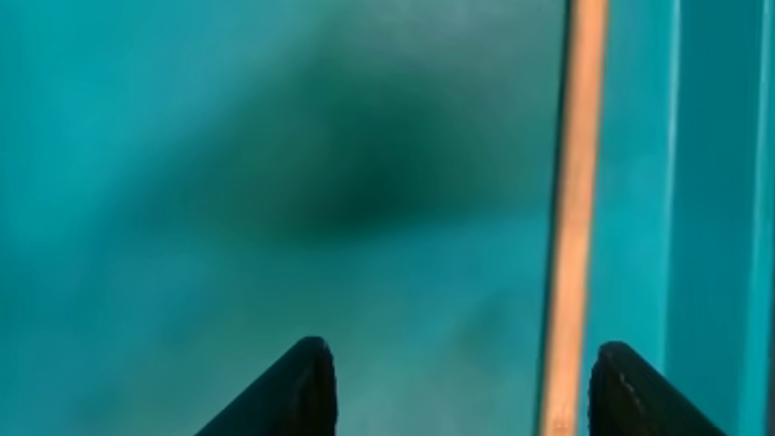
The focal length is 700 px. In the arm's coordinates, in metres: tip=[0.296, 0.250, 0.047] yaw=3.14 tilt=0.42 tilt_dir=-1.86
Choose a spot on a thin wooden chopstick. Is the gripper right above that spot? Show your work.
Thin wooden chopstick: at (583, 83)
Spot straight below the gripper: (429, 282)
Gap right in the picture ≈ 0.032 m
Gap up in the picture ≈ 0.042 m
Picture right, in the arm's axes = (cos(yaw), sin(yaw)) = (cos(3.14), sin(3.14)) = (-1.000, 0.002)
Picture up, in the arm's axes = (-sin(yaw), cos(yaw)) = (-0.002, -1.000)
Move = gap right · picture right + gap up · picture up = 0.032 · (-1.000, 0.002) + 0.042 · (-0.002, -1.000) = (-0.032, -0.042) m
New position = tip + move = (0.296, 0.250) + (-0.032, -0.042) = (0.264, 0.208) m
Length of the move = √((-0.032)² + (-0.042)²) = 0.053 m
Lined up (within 0.02 m)? 0.053 ≥ 0.02, so no
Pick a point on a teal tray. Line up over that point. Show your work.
Teal tray: at (171, 35)
Spot straight below the gripper: (429, 282)
Gap right in the picture ≈ -0.052 m
Gap up in the picture ≈ 0.051 m
Picture right, in the arm's axes = (cos(yaw), sin(yaw)) = (cos(3.14), sin(3.14)) = (-1.000, 0.002)
Picture up, in the arm's axes = (-sin(yaw), cos(yaw)) = (-0.002, -1.000)
Move = gap right · picture right + gap up · picture up = -0.052 · (-1.000, 0.002) + 0.051 · (-0.002, -1.000) = (0.052, -0.051) m
New position = tip + move = (0.296, 0.250) + (0.052, -0.051) = (0.348, 0.199) m
Length of the move = √(0.052² + (-0.051)²) = 0.073 m
Lined up to begin with (within 0.02 m)? 0.073 ≥ 0.02, so no
